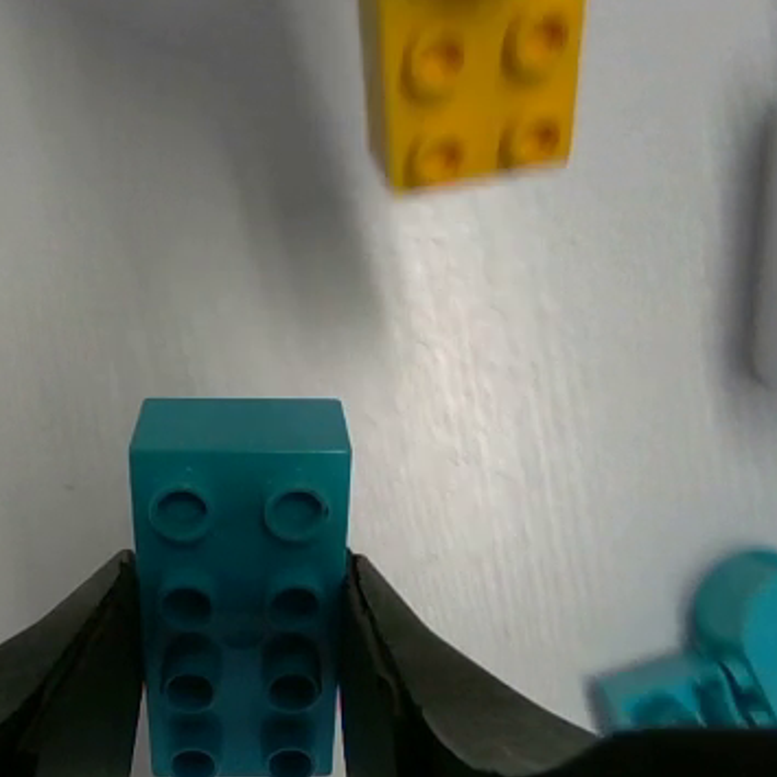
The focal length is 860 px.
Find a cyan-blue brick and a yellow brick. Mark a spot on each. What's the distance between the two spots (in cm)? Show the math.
Cyan-blue brick: pixel (239, 482), depth ~ 12.2 cm
Yellow brick: pixel (471, 51), depth ~ 12.9 cm
Difference across the image ~ 7.4 cm
Depth difference = 12.9 - 12.2 = 0.7 cm
Straight-line distance = sqrt(difference across the image**2 + depth difference**2) = sqrt(7.4**2 + 0.7**2) = 7.4 cm
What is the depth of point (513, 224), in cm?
26.2
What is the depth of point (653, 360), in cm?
26.3
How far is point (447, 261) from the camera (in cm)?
26.4
